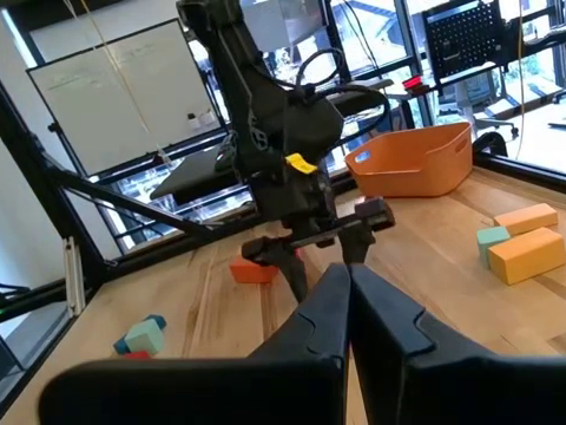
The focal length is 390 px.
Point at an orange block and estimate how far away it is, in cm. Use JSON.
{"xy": [524, 257], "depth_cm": 35.3}
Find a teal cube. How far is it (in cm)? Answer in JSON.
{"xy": [144, 338], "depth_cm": 44.3}
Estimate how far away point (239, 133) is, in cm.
40.2
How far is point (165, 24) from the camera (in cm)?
293.1
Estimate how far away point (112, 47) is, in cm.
291.1
